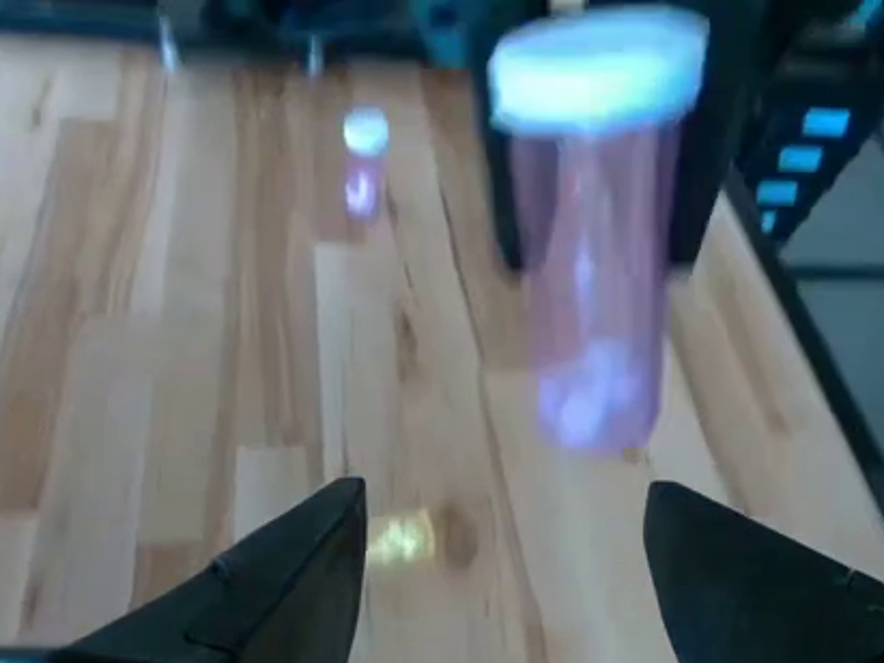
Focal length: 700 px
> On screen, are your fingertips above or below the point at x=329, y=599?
above
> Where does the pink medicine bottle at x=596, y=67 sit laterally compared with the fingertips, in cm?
right: 1.6
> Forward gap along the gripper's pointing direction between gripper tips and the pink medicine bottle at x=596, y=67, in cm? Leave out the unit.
4.4
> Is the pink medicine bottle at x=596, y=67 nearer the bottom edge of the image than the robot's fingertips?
no
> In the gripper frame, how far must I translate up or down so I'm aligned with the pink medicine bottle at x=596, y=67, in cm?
up: 6.8
